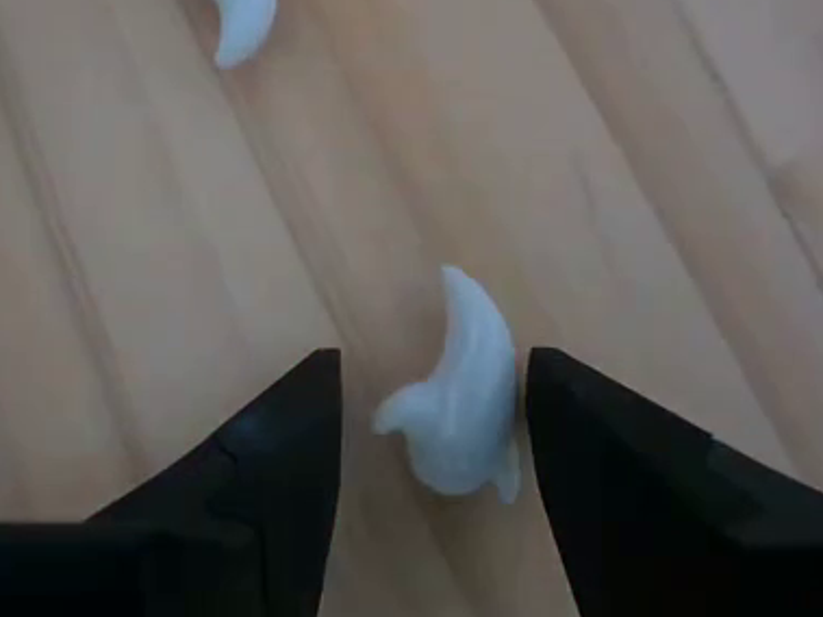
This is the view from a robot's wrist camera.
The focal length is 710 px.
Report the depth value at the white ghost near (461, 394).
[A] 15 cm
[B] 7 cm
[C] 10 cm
C
